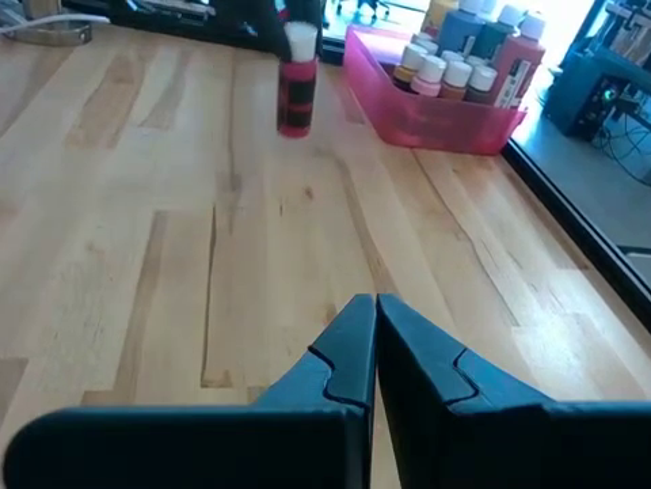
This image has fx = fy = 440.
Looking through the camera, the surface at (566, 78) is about 3363 mm away.
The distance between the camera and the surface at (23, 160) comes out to 359 mm.
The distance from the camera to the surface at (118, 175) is 369 mm.
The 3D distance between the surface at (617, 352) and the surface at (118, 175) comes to 425 mm.
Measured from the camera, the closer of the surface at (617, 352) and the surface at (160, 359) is the surface at (160, 359).
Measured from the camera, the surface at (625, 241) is 2218 mm away.
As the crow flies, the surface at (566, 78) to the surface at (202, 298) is 3884 mm.
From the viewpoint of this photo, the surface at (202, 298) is 292 mm away.
